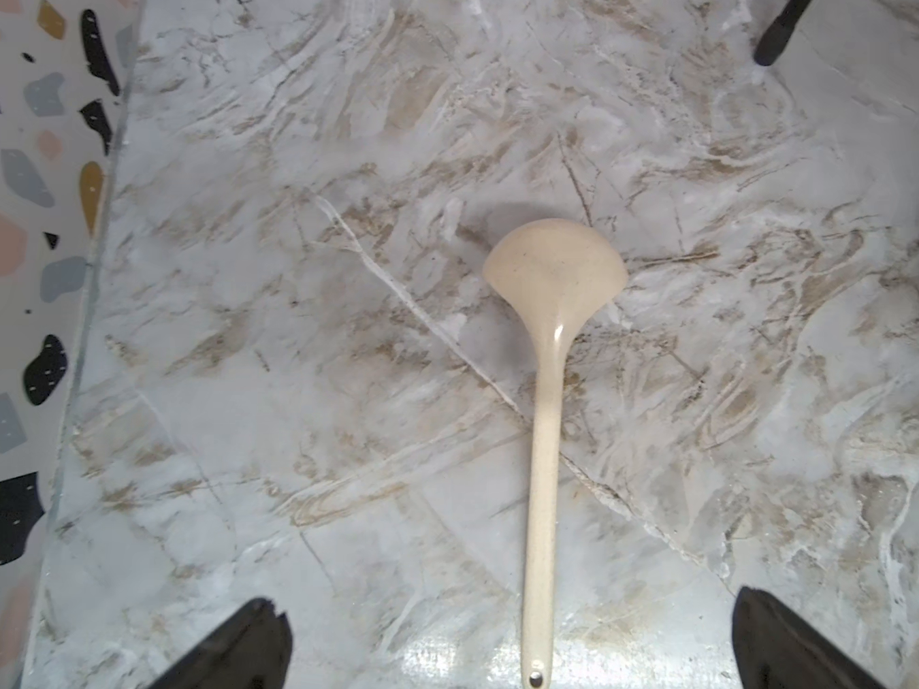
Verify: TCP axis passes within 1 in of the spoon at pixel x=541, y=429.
nope

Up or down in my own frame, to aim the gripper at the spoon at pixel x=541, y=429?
down

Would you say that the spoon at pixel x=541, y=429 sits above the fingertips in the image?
yep

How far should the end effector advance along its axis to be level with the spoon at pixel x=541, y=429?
15.9 cm

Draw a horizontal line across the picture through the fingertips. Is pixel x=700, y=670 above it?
nope

